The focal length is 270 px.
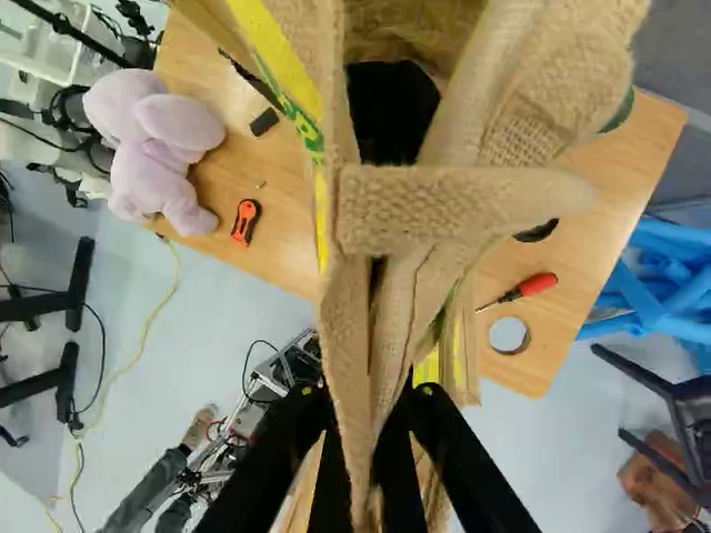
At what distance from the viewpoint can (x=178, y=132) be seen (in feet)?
1.501

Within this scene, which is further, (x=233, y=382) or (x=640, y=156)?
(x=233, y=382)

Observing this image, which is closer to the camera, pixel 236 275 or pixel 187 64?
pixel 187 64

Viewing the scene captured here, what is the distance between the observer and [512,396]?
1.233 metres

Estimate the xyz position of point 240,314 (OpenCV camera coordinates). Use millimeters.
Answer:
(-664, 204, 1401)

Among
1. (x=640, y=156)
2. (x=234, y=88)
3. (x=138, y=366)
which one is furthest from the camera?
(x=138, y=366)

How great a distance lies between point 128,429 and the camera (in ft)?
5.168

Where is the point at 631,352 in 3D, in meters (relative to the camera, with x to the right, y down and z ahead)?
(1.166, 0.336, 1.131)

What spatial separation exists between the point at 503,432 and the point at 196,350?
164.6cm

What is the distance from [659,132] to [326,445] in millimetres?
718

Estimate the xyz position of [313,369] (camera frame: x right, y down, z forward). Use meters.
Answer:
(-0.196, 0.349, 0.994)

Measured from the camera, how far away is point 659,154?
1.488 feet

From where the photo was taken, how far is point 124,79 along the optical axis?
0.412m

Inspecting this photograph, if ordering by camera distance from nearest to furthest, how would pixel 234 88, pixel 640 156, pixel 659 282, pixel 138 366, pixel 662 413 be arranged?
pixel 640 156, pixel 234 88, pixel 659 282, pixel 662 413, pixel 138 366

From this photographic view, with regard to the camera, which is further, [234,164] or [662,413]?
[662,413]

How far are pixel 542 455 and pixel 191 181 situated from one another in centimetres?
175.0

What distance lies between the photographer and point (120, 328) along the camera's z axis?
4.984 ft

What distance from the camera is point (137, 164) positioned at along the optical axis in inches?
18.59

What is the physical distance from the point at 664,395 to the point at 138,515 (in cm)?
200.1

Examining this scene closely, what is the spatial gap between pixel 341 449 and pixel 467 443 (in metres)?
0.047

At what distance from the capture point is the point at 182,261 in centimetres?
142.1

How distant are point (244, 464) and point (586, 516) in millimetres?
1940

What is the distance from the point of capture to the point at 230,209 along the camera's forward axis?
57.8cm
